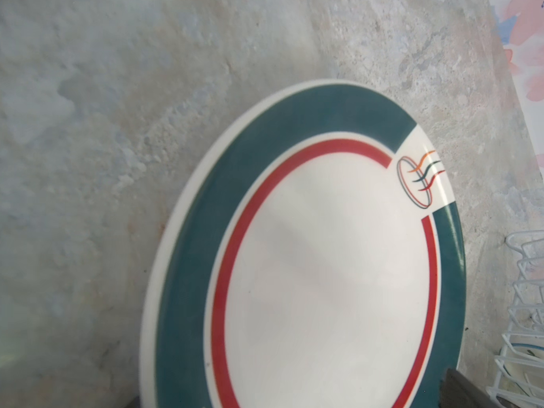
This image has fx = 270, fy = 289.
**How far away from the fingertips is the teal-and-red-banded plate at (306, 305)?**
34 mm.

